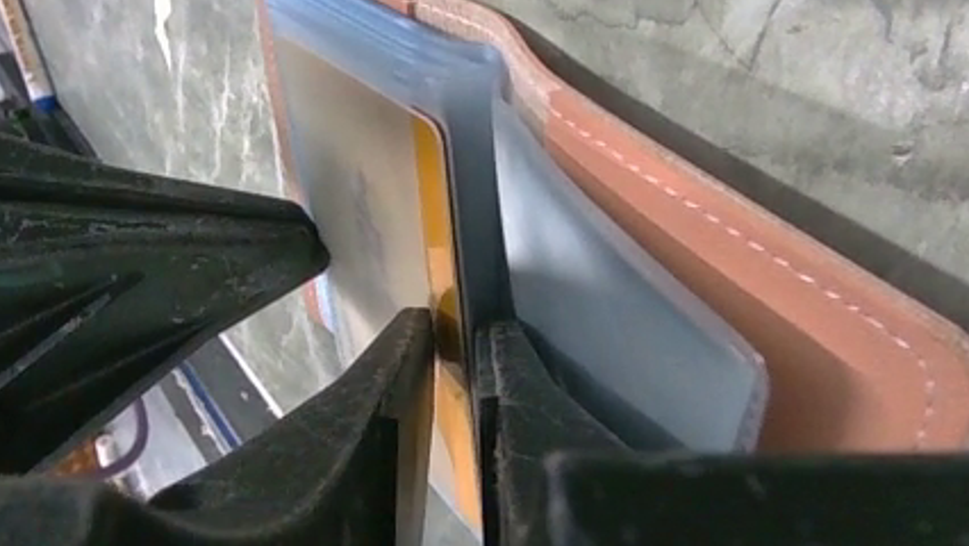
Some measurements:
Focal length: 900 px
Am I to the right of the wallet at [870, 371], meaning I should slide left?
no

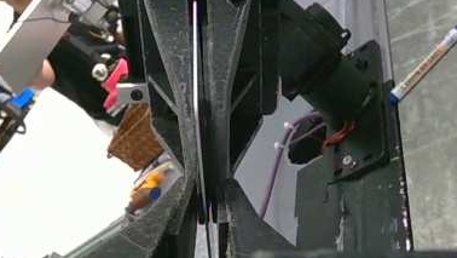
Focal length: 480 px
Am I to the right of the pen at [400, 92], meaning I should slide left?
no

